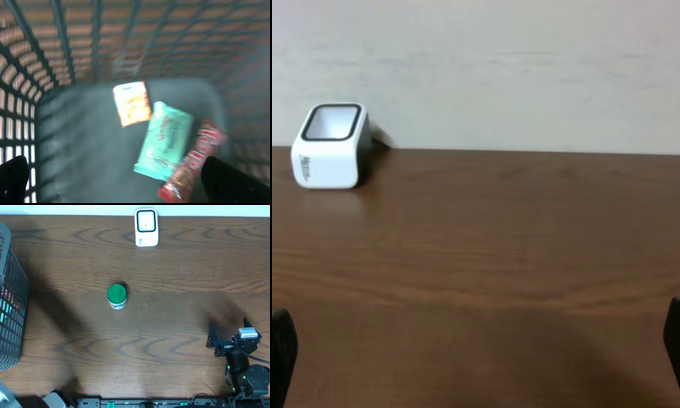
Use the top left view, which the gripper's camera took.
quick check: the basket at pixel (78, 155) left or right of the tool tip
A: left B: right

A: left

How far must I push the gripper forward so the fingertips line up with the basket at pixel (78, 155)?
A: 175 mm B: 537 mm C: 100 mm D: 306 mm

A: 175 mm

